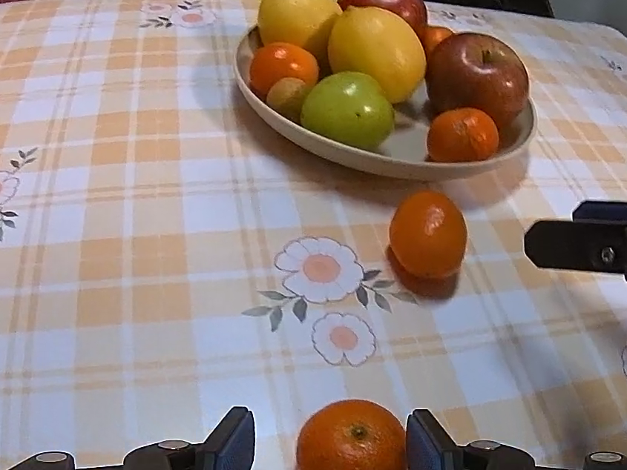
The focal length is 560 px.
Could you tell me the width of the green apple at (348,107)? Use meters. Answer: Around 0.047 m across.
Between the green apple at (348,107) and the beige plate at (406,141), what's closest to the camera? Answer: It's the green apple.
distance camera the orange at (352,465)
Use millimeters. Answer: The camera is 165 mm from the orange at (352,465).
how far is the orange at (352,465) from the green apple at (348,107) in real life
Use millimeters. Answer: Best guess: 180 mm.
